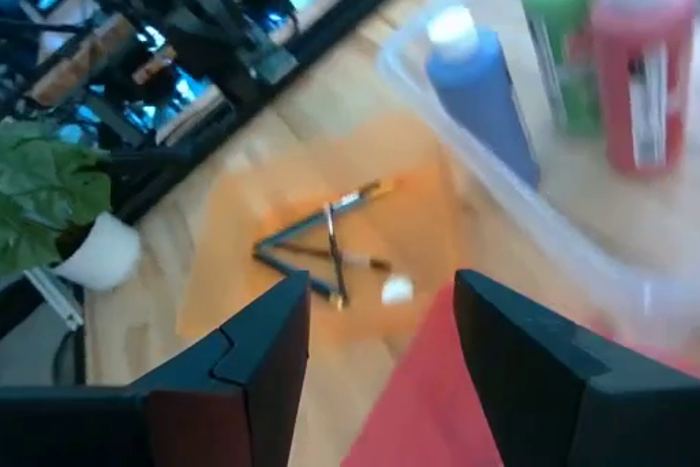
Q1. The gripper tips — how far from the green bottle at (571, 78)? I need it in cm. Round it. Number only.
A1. 30

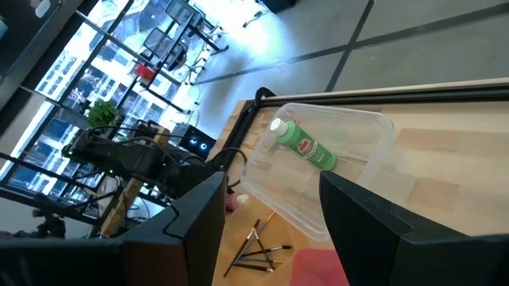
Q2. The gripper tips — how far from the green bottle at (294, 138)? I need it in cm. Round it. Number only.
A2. 38

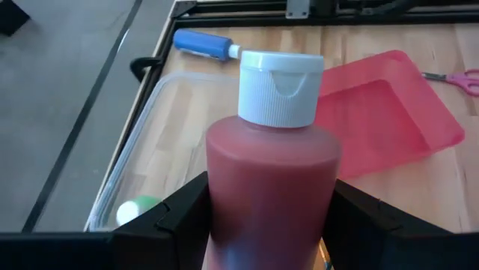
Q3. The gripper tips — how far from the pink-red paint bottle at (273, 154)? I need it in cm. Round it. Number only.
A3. 4

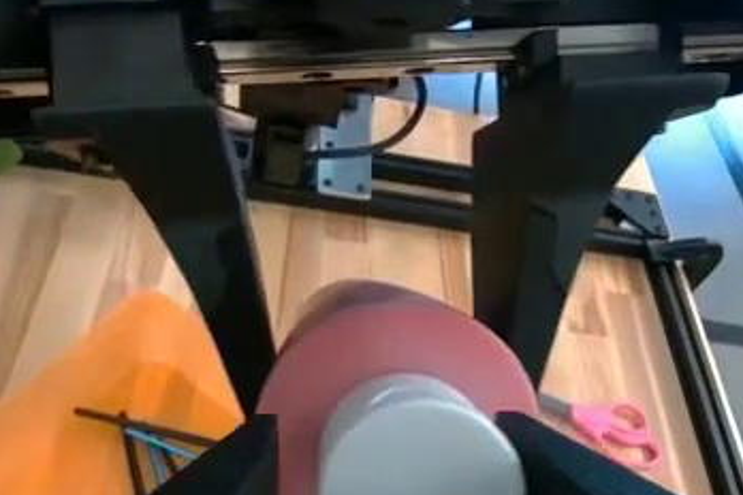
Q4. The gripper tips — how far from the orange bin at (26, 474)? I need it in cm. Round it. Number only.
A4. 41

